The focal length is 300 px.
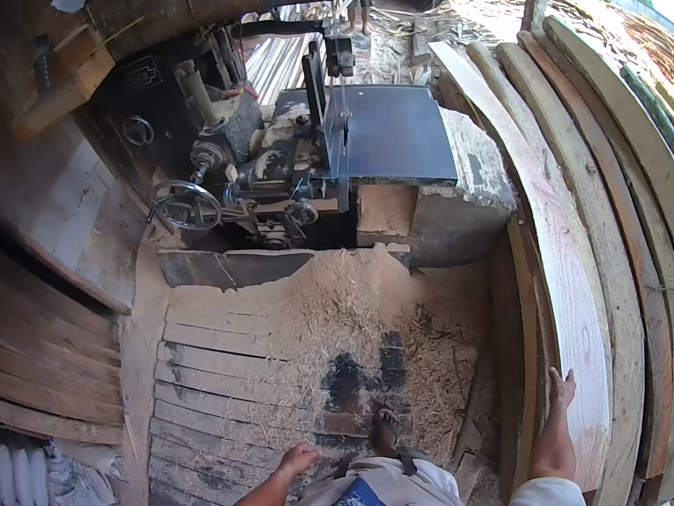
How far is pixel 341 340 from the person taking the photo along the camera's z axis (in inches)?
59.75

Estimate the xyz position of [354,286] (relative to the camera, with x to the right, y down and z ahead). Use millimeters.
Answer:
(85, 167, 1488)

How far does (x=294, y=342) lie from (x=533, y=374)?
3.740 feet

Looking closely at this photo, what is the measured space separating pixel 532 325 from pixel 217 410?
1532 millimetres

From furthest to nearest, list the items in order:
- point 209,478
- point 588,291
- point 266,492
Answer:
point 209,478 → point 588,291 → point 266,492

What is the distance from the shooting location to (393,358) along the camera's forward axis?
1444 millimetres

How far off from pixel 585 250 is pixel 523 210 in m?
0.323

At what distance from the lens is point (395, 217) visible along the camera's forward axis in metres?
1.354

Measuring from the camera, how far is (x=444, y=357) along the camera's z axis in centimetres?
142.1

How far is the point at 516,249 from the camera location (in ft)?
3.468

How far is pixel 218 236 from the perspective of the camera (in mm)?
1753

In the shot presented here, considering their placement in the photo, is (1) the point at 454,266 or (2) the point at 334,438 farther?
(1) the point at 454,266

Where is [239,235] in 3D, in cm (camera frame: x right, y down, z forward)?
(-59.6, -10.9, 178.7)

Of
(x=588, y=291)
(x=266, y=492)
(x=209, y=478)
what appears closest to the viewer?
(x=266, y=492)

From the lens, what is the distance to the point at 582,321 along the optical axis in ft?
2.401

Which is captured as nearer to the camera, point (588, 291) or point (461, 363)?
point (588, 291)

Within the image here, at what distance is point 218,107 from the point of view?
41.09 inches

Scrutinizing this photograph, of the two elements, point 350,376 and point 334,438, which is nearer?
point 334,438

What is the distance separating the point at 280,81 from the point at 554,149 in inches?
108.72

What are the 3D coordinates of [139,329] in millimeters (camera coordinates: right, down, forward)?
(-1304, 491, 1636)

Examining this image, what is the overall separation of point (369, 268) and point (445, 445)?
3.180 feet

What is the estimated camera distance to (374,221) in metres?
1.352

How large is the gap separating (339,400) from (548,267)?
112.4 centimetres
